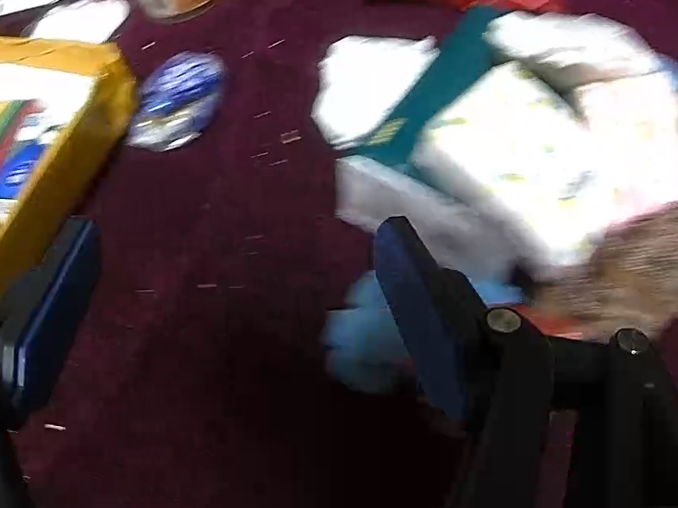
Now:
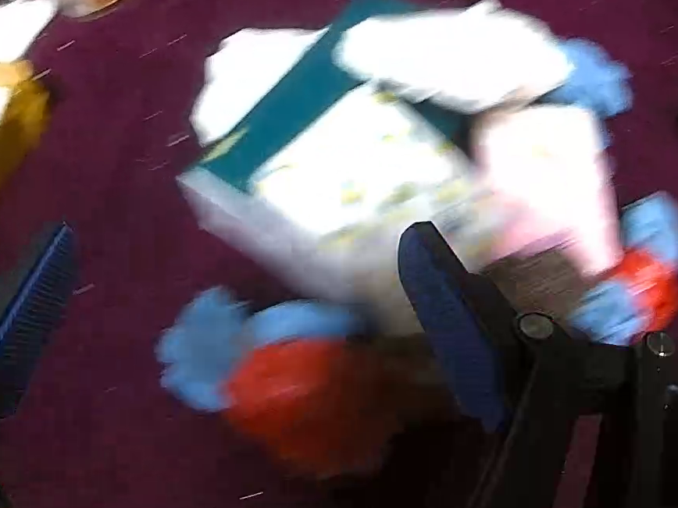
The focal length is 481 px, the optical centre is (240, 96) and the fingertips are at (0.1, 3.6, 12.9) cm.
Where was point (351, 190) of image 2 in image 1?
[514, 145]
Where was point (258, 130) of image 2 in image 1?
[414, 117]
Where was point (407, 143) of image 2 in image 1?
[547, 110]
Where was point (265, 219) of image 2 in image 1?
[439, 181]
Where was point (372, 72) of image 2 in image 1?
[523, 50]
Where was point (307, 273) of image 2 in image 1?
[476, 228]
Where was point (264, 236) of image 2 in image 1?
[438, 201]
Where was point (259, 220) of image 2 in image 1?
[432, 186]
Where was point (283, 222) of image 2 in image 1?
[458, 177]
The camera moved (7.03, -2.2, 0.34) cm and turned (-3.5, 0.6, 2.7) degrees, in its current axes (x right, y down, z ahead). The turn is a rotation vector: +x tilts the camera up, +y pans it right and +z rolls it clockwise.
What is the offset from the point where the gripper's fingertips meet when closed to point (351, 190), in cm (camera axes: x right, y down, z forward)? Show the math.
Match in image 1: (514, 145)
Lens distortion: too large to triangulate
Depth by eye ≈ 14.2 cm
Right of the camera ≈ 3.4 cm
Down from the camera ≈ 2.9 cm
Offset = (right, down, depth) - fingertips = (3.4, 2.9, 14.2) - (0.1, 3.6, 12.9) = (3.3, -0.7, 1.3) cm
Between the fingers? maybe
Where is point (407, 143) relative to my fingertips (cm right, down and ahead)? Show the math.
Match in image 1: (547, 110)
Lens distortion: too large to triangulate
Depth by eye ≈ 15.0 cm
Right of the camera ≈ 5.5 cm
Down from the camera ≈ 1.6 cm
Offset = (right, down, depth) - fingertips = (5.5, 1.6, 15.0) - (0.1, 3.6, 12.9) = (5.4, -2.0, 2.1) cm
Between the fingers? no
